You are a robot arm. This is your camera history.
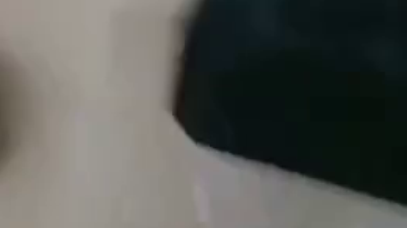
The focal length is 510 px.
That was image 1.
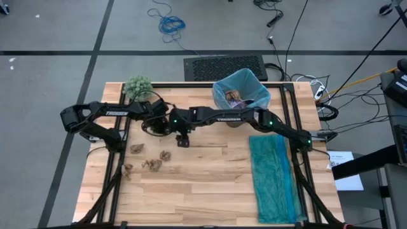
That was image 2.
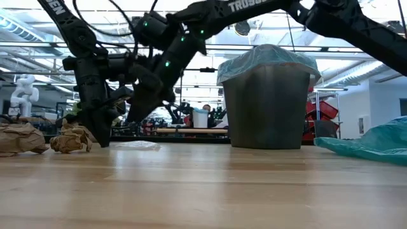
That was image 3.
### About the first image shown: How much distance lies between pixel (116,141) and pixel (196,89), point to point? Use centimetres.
12.9

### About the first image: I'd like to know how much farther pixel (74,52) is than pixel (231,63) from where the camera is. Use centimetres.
14.0

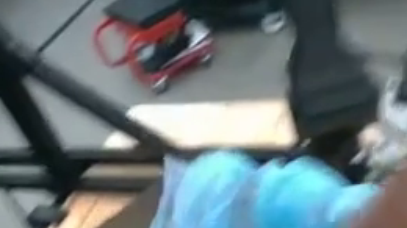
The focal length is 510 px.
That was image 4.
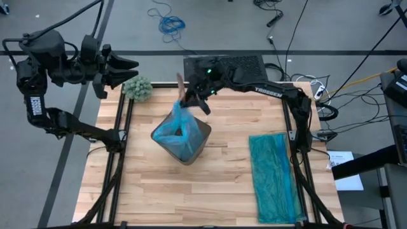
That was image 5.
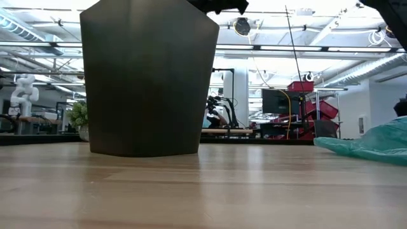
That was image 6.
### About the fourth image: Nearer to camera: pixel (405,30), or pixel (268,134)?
pixel (268,134)

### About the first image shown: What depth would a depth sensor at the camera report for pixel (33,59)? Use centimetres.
19.1

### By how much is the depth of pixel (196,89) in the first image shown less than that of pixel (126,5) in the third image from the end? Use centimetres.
240.4

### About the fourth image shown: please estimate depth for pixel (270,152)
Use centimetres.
61.2

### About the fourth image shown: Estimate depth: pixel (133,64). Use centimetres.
238.9

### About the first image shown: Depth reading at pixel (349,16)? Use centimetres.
5.0

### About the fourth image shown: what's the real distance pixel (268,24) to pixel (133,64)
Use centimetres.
67.4

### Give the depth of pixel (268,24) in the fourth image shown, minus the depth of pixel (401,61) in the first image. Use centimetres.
245.3

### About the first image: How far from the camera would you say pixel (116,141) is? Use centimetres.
18.0

